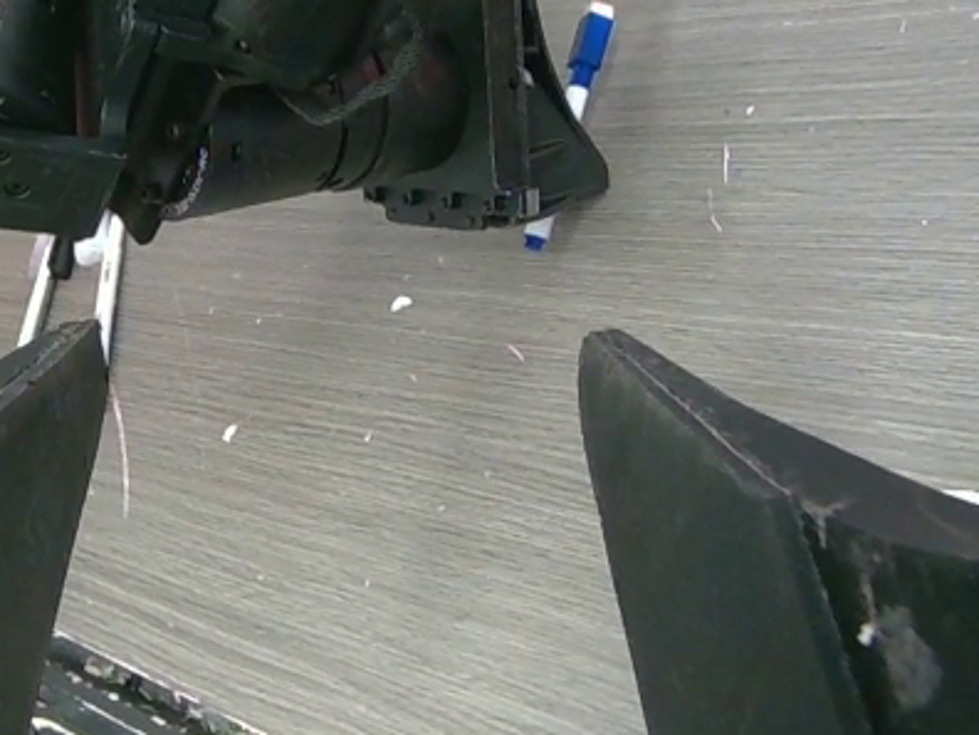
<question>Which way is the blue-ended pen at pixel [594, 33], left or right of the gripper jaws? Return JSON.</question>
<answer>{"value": "right"}</answer>
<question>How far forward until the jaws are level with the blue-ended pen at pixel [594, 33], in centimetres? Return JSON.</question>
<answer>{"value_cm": 24.3}</answer>
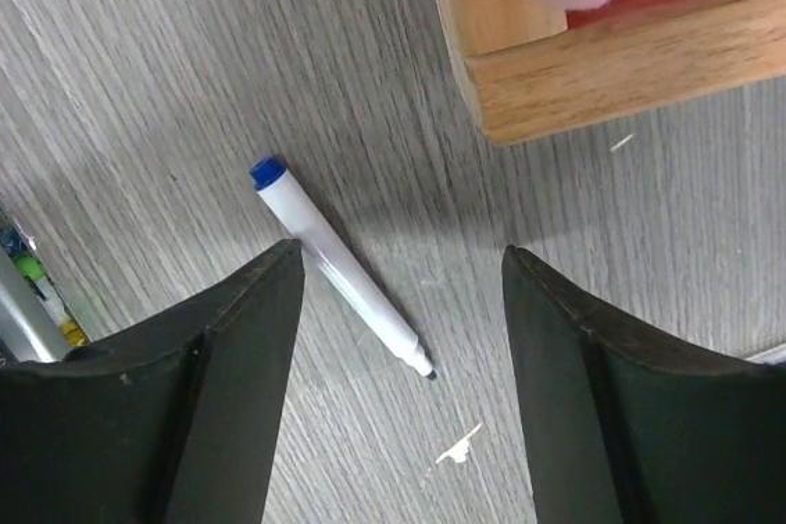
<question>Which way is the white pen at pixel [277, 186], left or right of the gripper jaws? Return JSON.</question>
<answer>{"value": "left"}</answer>
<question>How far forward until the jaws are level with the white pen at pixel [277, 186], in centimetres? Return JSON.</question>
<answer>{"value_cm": 0.9}</answer>
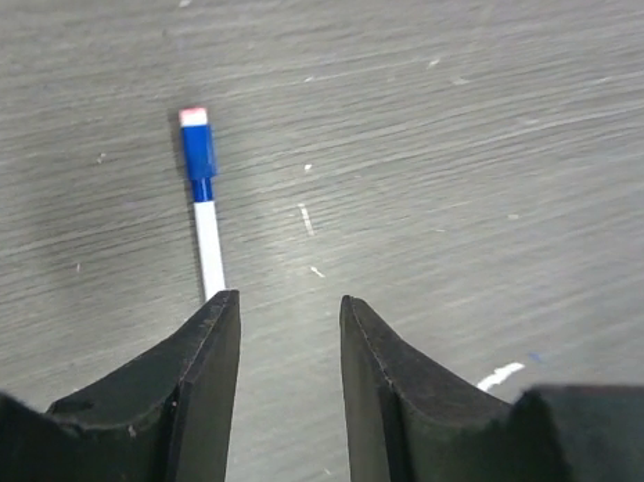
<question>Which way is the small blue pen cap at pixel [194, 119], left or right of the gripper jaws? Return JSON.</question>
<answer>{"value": "left"}</answer>
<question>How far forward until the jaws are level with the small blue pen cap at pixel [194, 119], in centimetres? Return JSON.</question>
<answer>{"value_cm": 10.3}</answer>
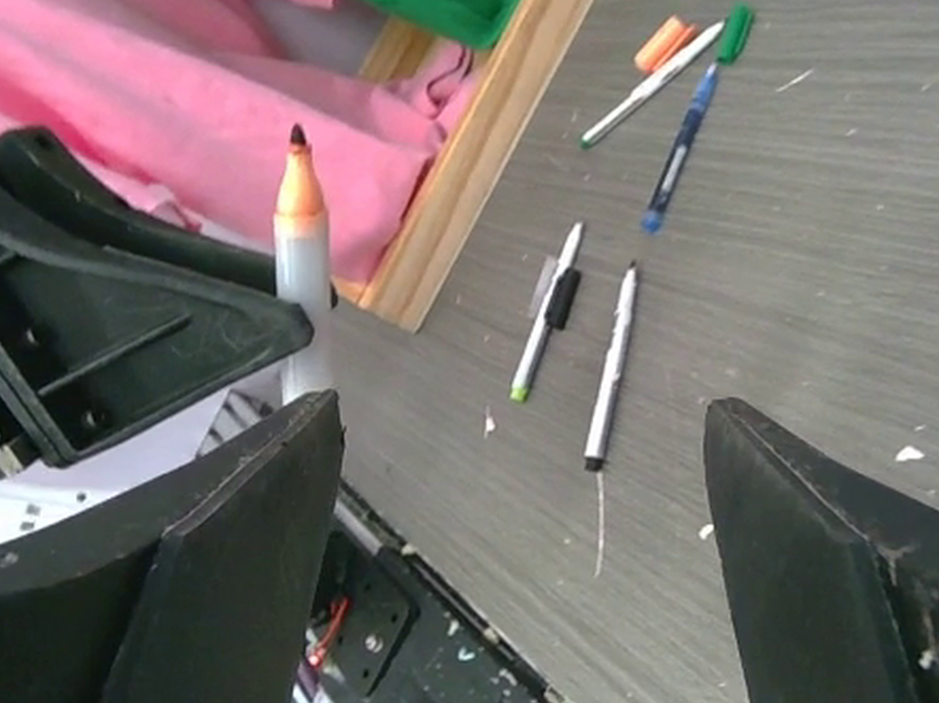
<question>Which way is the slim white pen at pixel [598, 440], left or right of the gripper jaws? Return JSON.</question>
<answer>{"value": "right"}</answer>
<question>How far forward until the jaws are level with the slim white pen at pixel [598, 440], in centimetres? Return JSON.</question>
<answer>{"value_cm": 17.2}</answer>
